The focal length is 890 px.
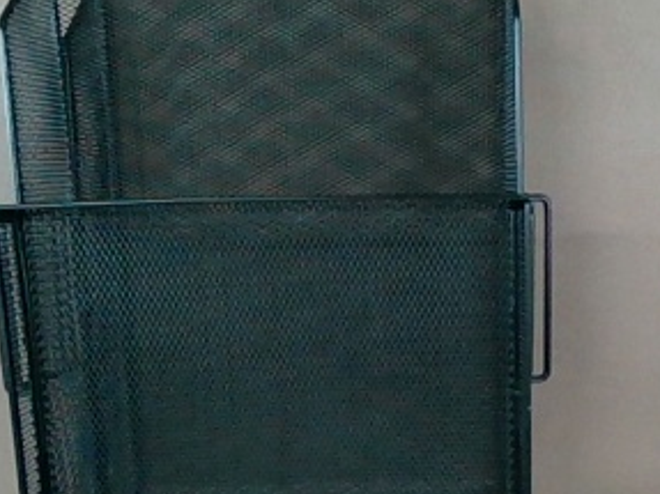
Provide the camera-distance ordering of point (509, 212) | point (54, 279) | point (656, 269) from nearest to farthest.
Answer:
point (509, 212), point (54, 279), point (656, 269)

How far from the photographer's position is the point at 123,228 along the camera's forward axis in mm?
542

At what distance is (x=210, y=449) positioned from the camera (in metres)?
0.57

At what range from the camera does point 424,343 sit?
0.55 m

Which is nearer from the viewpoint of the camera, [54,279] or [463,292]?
[54,279]

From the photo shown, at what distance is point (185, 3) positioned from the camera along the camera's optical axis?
1.830ft

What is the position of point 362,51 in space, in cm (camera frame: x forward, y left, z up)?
(54.9, -2.1, 11.7)

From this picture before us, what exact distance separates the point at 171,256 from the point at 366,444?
168 mm

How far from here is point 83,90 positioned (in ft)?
1.75

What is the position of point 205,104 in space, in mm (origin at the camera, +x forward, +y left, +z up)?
(562, 73, 85)

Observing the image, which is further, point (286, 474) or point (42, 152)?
point (286, 474)

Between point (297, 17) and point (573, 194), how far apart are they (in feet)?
0.65

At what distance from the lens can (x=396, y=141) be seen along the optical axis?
552mm

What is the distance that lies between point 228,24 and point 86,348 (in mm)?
209

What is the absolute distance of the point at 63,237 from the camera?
471 millimetres

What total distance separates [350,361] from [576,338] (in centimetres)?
14.3

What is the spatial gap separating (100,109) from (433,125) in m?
0.20

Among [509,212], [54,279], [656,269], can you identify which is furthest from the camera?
[656,269]

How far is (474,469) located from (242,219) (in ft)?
0.70

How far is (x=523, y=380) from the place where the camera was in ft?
1.38

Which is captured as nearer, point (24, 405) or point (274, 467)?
point (24, 405)

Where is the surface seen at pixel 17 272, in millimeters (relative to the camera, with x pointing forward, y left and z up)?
(439, 146, -13)

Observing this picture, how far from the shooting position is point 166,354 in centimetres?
56.5
